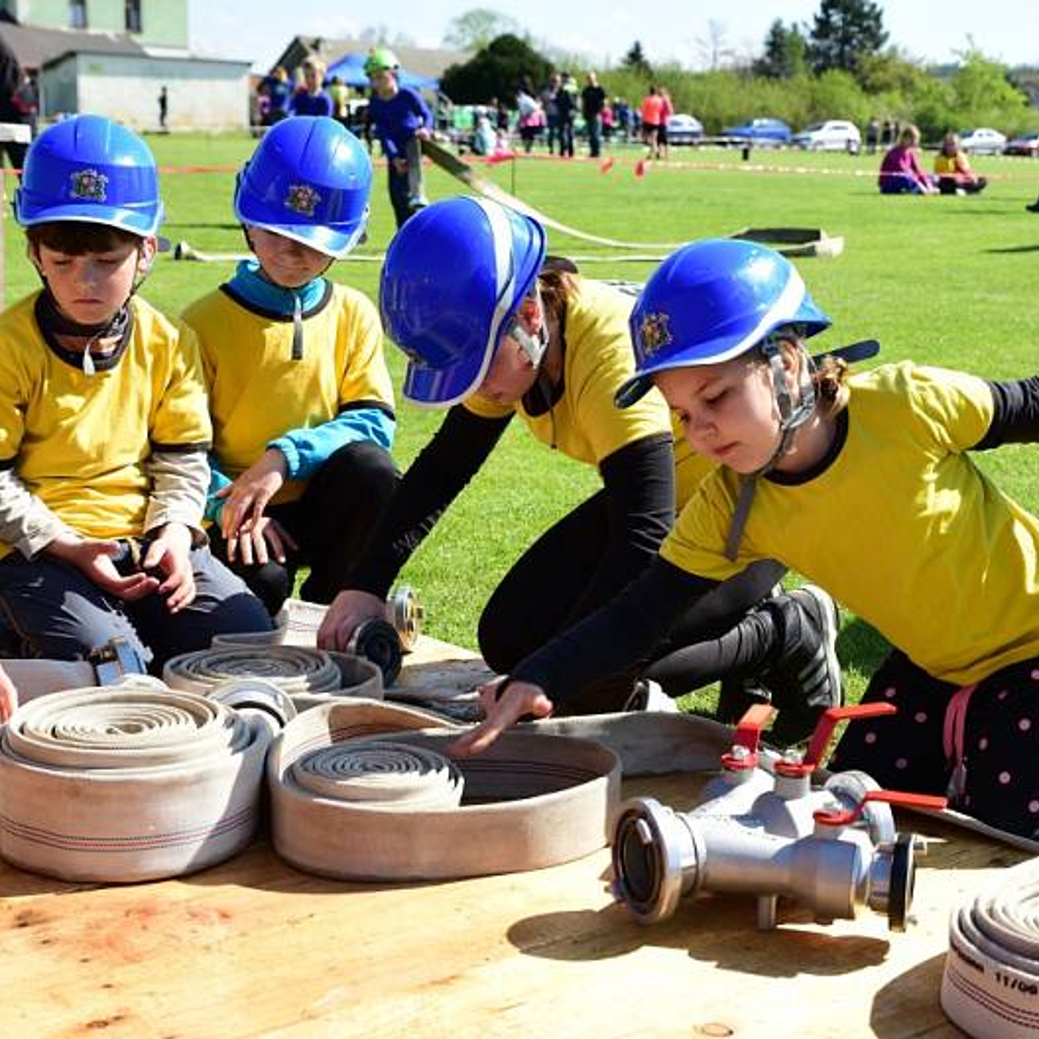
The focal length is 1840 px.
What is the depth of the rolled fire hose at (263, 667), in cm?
387.1
